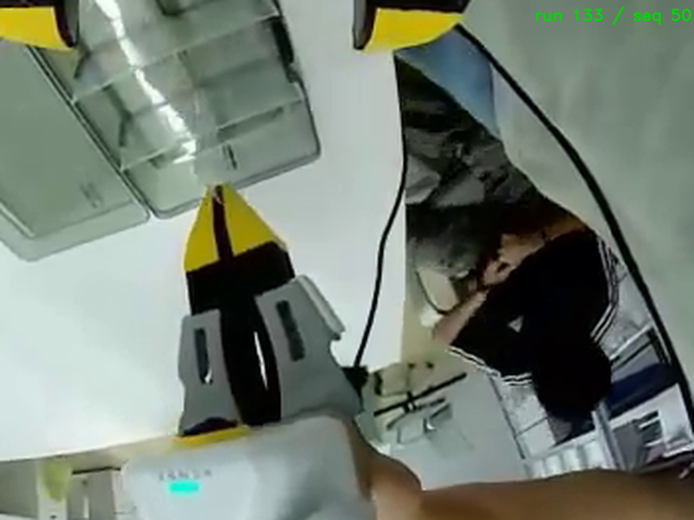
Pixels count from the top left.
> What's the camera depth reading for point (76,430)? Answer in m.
0.639 meters
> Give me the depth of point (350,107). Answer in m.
0.299 meters
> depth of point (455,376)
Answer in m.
4.518 meters
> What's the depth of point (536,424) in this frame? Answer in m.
3.350 meters
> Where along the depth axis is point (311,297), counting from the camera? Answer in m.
0.182 meters
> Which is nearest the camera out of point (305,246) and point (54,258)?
Point (54,258)
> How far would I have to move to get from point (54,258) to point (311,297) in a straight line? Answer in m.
0.260 meters
